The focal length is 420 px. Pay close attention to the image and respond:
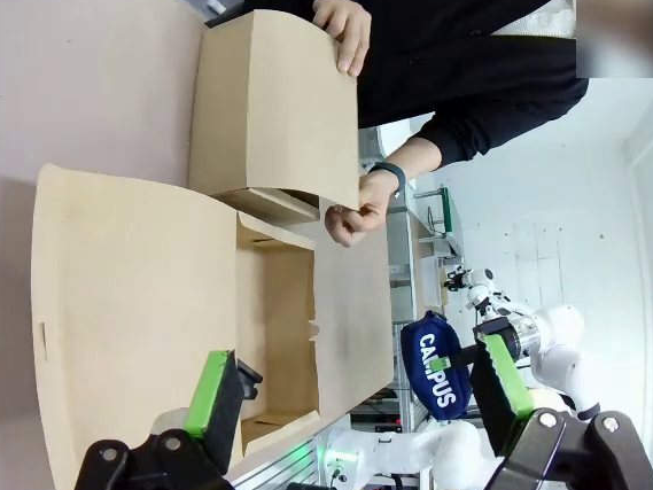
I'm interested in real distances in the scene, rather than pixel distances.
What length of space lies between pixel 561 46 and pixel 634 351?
331.9 cm

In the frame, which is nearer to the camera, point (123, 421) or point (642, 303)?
point (123, 421)

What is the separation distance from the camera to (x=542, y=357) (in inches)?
29.94

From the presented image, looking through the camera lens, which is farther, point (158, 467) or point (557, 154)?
point (557, 154)

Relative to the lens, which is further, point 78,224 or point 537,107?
point 537,107

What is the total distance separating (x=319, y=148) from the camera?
20.30 inches

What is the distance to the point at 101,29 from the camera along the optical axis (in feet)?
1.134

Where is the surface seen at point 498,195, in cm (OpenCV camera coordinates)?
(154.4, -44.5, 350.3)

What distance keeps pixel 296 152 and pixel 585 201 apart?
3.570m

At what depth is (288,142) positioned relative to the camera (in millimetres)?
475

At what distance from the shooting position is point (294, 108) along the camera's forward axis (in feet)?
1.603

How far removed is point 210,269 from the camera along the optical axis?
36.0 cm

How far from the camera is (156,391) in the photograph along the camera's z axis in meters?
0.284

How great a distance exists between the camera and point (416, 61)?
0.688m

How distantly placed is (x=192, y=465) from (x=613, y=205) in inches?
155.69

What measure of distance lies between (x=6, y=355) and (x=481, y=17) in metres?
0.786

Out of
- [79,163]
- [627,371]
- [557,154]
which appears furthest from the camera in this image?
[557,154]

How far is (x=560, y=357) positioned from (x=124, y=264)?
786 millimetres

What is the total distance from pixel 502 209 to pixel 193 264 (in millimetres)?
3563

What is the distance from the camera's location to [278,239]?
0.493 meters

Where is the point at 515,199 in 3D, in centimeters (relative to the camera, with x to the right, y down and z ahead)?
(168.9, -41.2, 343.9)

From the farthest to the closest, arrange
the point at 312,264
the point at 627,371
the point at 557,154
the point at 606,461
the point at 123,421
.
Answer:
the point at 557,154 → the point at 627,371 → the point at 312,264 → the point at 123,421 → the point at 606,461

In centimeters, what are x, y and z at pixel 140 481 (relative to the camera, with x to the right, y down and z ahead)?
(-4.6, 5.8, 8.3)
